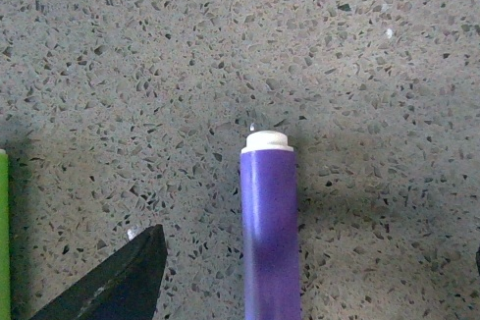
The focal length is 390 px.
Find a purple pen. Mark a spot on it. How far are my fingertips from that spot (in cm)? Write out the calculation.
Where the fingertips would meet: pixel (317, 242), depth ~ 10.2 cm
Purple pen: pixel (268, 161), depth ~ 10.6 cm
Ahead = object depth - fingertip depth = 10.6 - 10.2 = 0.4 cm
Right of the fingertips ~ -1.3 cm
Down from the fingertips ~ -2.1 cm
Distance = sqrt(ahead**2 + right**2 + down**2) = sqrt(0.4**2 + (-1.3)**2 + (-2.1)**2) = 2.5 cm
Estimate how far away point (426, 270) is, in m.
0.114
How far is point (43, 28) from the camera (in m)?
0.128
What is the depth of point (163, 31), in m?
0.126
